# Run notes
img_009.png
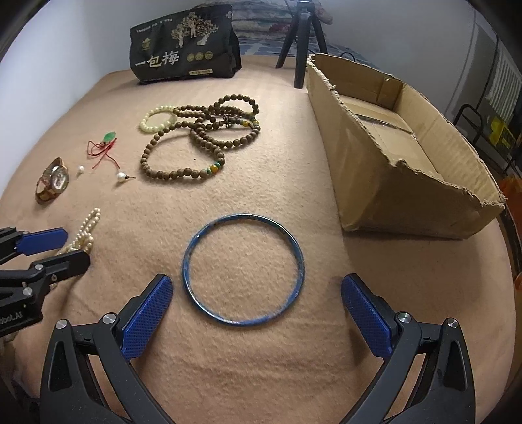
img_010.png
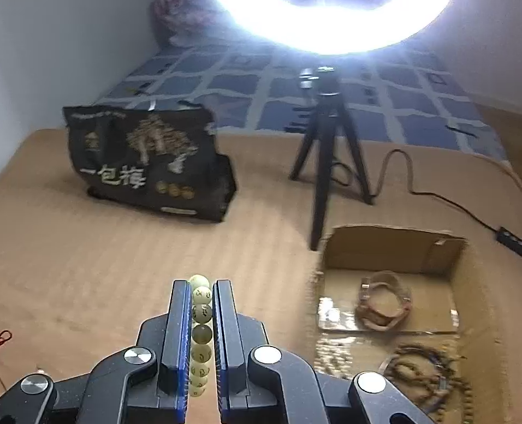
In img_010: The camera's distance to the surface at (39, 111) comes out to 605 mm.
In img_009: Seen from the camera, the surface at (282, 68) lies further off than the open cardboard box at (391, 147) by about 160 mm.
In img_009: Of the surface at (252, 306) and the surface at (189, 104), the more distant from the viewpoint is the surface at (189, 104).
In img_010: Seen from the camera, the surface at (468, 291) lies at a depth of 291 mm.
